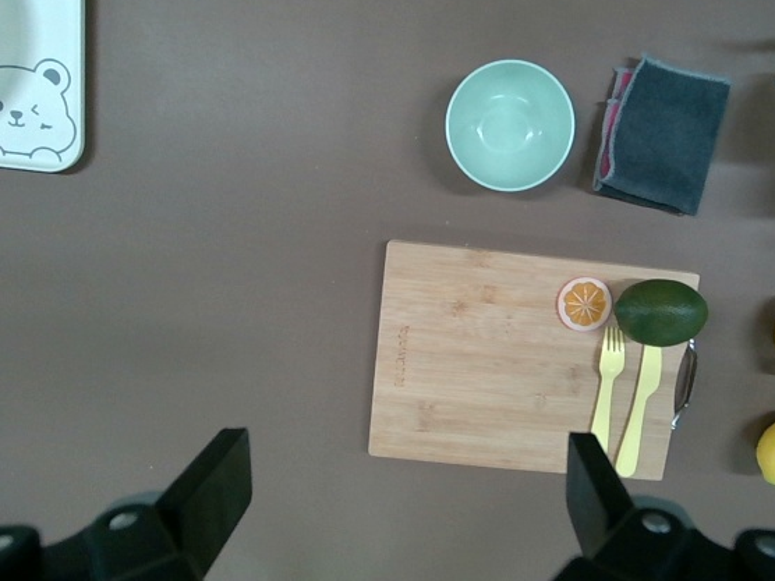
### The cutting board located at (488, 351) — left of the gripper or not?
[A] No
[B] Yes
[A] No

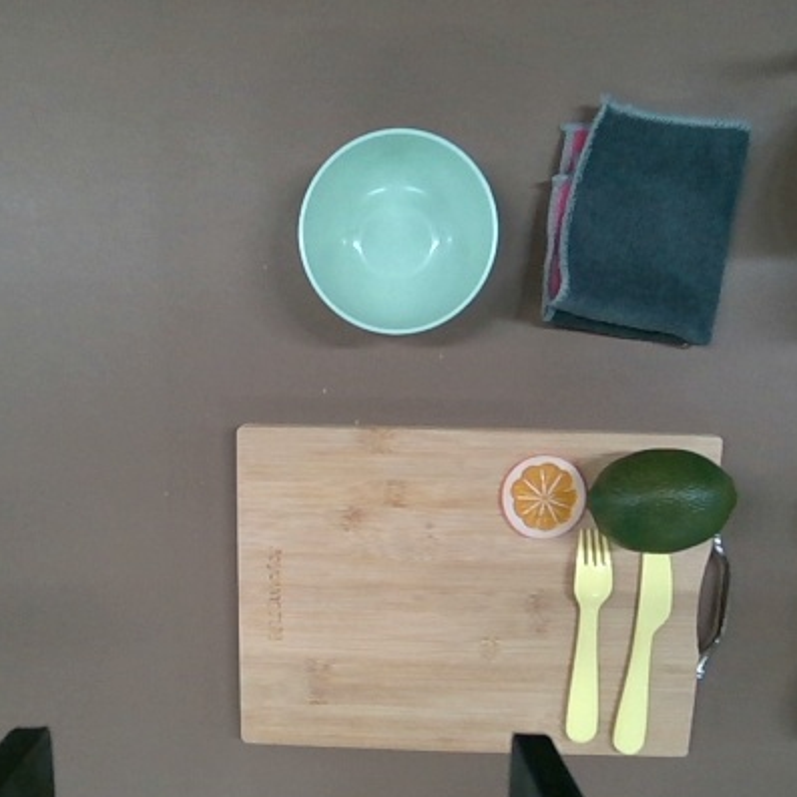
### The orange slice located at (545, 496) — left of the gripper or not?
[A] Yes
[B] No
[B] No

